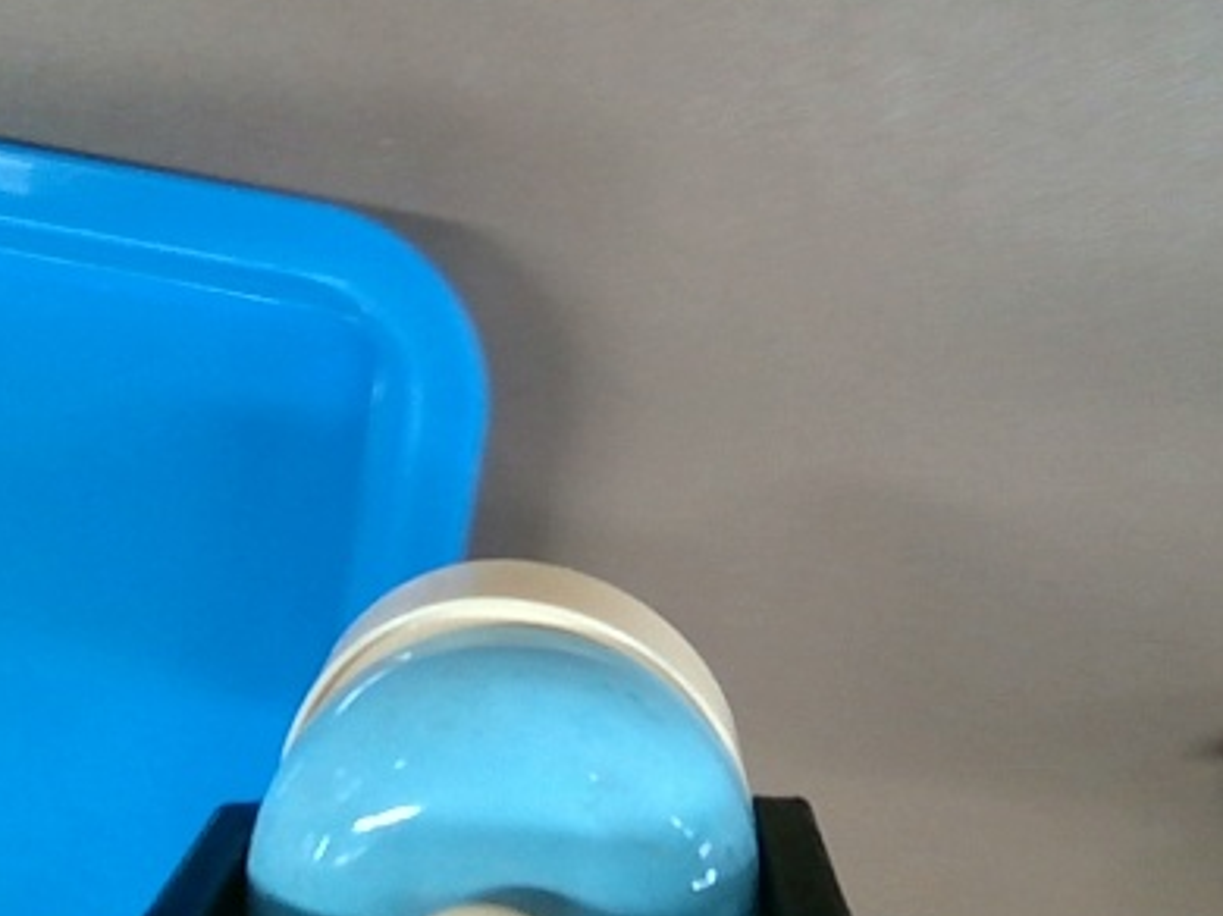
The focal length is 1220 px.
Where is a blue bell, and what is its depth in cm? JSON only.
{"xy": [506, 845], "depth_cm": 12.0}
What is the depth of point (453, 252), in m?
0.250
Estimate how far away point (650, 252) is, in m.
0.250
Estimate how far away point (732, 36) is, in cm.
23.9
